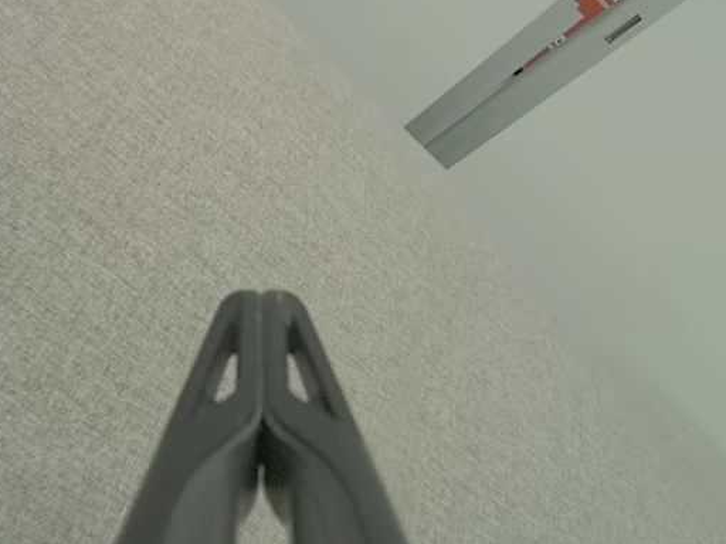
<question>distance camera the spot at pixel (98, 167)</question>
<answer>21.9 centimeters</answer>
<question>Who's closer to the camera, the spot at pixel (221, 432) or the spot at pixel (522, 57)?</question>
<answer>the spot at pixel (221, 432)</answer>
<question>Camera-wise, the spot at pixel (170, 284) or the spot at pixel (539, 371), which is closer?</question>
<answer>the spot at pixel (170, 284)</answer>
